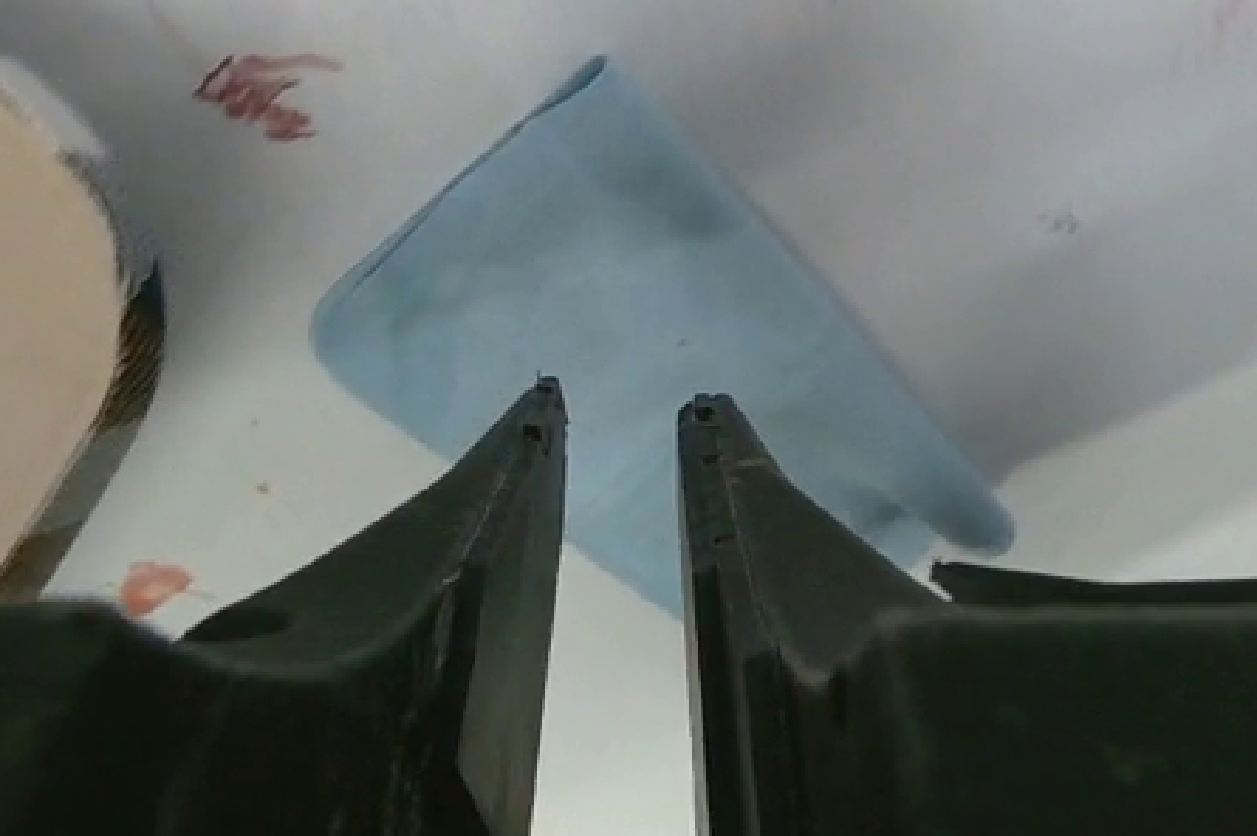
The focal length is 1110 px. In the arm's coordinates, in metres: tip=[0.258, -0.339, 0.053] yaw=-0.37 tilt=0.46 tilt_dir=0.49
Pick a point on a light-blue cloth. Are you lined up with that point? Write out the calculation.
Light-blue cloth: pixel (591, 255)
Where the gripper would land: (567, 283)
Error right in the picture ≈ 0.005 m
Error up in the picture ≈ 0.004 m
Picture right, in the arm's axes = (cos(yaw), sin(yaw)) = (cos(-0.37), sin(-0.37)) = (0.932, -0.362)
Picture up, in the arm's axes = (-sin(yaw), cos(yaw)) = (0.362, 0.932)
Move = error right × picture right + error up × picture up = 0.005 × (0.932, -0.362) + 0.004 × (0.362, 0.932) = (0.006, 0.002) m
Goal = tip + move = (0.258, -0.339) + (0.006, 0.002) = (0.264, -0.337) m
Length of the move = √(0.006² + 0.002²) = 0.006 m
Lined up (within 0.02 m)? 0.006 < 0.02, so yes
